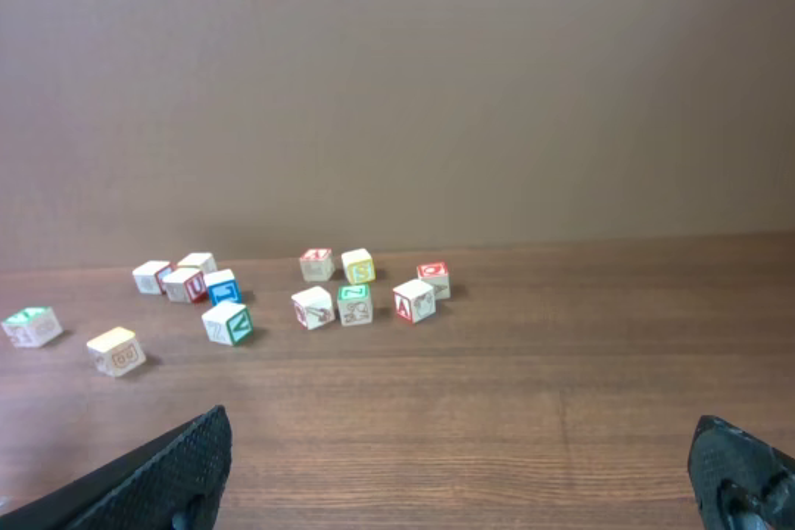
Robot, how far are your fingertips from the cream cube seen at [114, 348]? Approximately 44.8 cm.
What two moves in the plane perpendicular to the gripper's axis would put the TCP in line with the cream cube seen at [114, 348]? Left by 30.9 cm / down by 17.1 cm.
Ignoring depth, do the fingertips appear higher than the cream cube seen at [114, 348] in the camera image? No.
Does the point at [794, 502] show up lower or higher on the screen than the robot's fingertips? Lower.
